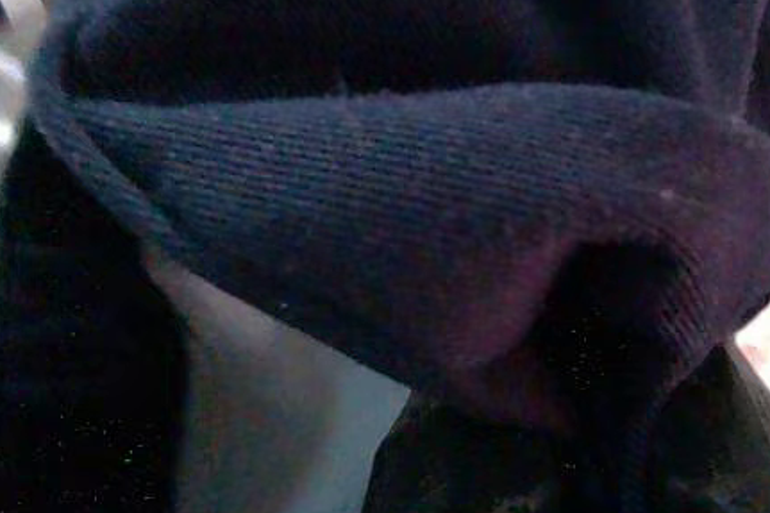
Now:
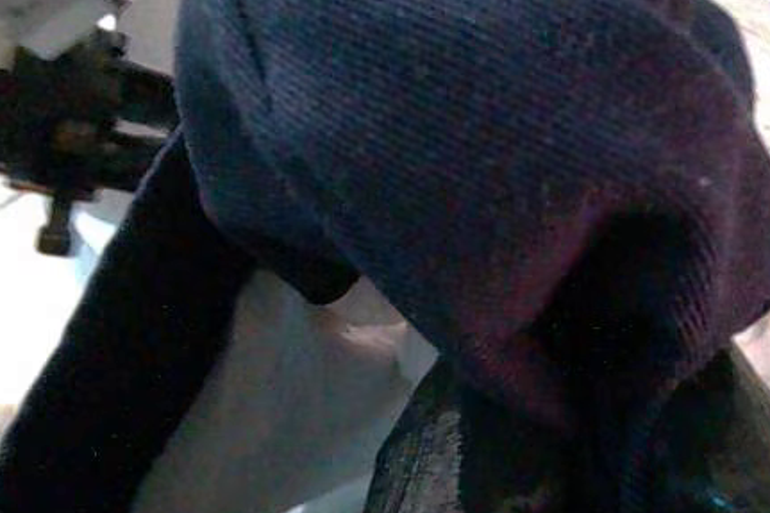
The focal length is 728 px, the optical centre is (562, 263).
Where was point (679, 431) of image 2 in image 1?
on the gripper
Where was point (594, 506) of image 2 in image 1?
on the gripper
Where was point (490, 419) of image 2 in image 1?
on the gripper
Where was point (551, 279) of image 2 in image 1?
on the gripper
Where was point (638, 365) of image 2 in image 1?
on the gripper
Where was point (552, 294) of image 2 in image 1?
on the gripper
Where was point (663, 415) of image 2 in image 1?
on the gripper
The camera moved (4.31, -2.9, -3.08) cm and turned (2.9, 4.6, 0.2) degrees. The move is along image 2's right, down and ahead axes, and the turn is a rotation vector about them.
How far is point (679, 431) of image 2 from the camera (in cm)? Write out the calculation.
In image 1: it moves with the camera, so can't triangulate
Depth ≈ 6.1 cm
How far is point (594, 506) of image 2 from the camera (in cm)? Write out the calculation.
In image 1: it moves with the camera, so can't triangulate
Depth ≈ 6.3 cm
